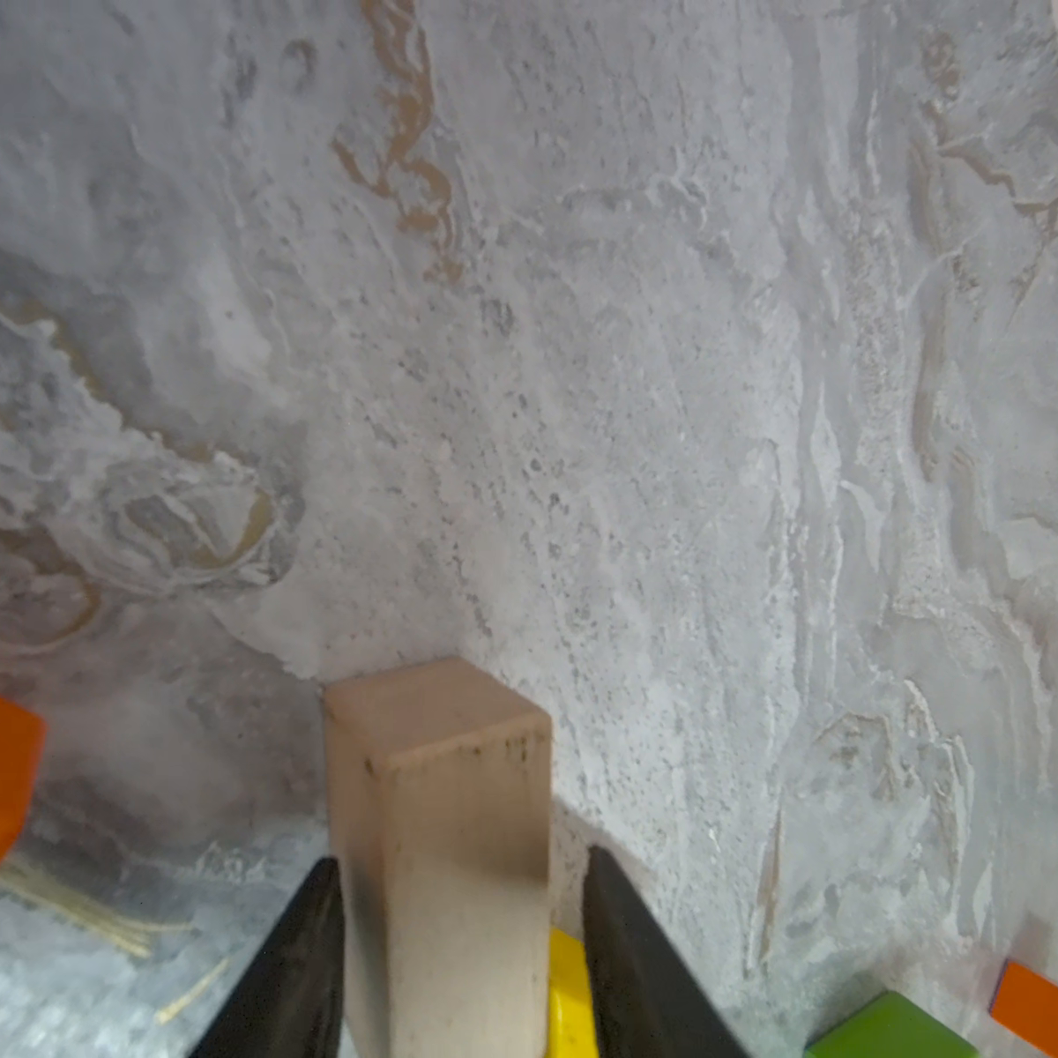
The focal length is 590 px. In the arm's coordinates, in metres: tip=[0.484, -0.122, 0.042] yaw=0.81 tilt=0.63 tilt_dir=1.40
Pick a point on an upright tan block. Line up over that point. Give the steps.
Upright tan block: pixel (440, 778)
Going straight down, the gripper lands at: (463, 876)
Offset right in the image ≈ -0.007 m
Offset up in the image ≈ 0.020 m
Image right, in the arm's axes = (cos(yaw), sin(yaw)) = (cos(0.81), sin(0.81)) = (0.689, 0.724)
Image up, in the arm's axes = (-sin(yaw), cos(yaw)) = (-0.724, 0.689)
Move = offset right × image right + offset up × image up = -0.007 × (0.689, 0.724) + 0.020 × (-0.724, 0.689) = (-0.019, 0.009) m
Target = tip + move = (0.484, -0.122) + (-0.019, 0.009) = (0.465, -0.113) m
Length of the move = √((-0.019)² + 0.009²) = 0.021 m
Lined up before the move (within 0.02 m)? 0.021 ≥ 0.02, so no
